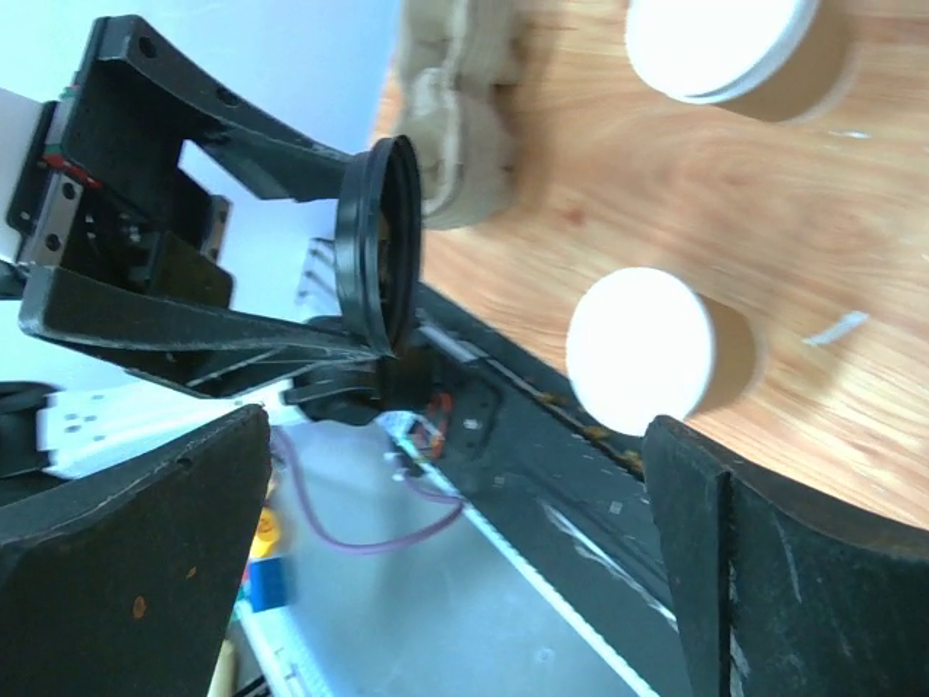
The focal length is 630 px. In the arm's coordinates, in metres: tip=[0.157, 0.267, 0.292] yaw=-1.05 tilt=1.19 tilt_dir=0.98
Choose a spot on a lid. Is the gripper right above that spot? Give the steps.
Lid: at (697, 42)
Spot straight below the gripper: (861, 413)
Gap right in the picture ~ -0.024 m
Gap up in the picture ~ 0.177 m
Picture right, in the arm's axes = (cos(yaw), sin(yaw)) = (cos(-1.05), sin(-1.05)) = (0.498, -0.867)
Picture up, in the arm's axes = (-sin(yaw), cos(yaw)) = (0.867, 0.498)
Move = gap right * picture right + gap up * picture up = -0.024 * (0.498, -0.867) + 0.177 * (0.867, 0.498) = (0.142, 0.109) m
Goal = tip + move = (0.157, 0.267) + (0.142, 0.109) = (0.299, 0.376) m
Distance to move = sqrt(0.142**2 + 0.109**2) = 0.179 m
Lined up (within 0.02 m)? 0.179 >= 0.02, so no
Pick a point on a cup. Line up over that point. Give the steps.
Cup: at (754, 57)
Spot straight below the gripper: (861, 413)
Gap right in the picture ~ 0.002 m
Gap up in the picture ~ 0.158 m
Picture right, in the arm's axes = (cos(yaw), sin(yaw)) = (cos(-1.05), sin(-1.05)) = (0.498, -0.867)
Picture up, in the arm's axes = (-sin(yaw), cos(yaw)) = (0.867, 0.498)
Move = gap right * picture right + gap up * picture up = 0.002 * (0.498, -0.867) + 0.158 * (0.867, 0.498) = (0.138, 0.077) m
Goal = tip + move = (0.157, 0.267) + (0.138, 0.077) = (0.295, 0.344) m
Distance to move = sqrt(0.138**2 + 0.077**2) = 0.158 m
Lined up before the move (within 0.02 m)? 0.158 >= 0.02, so no
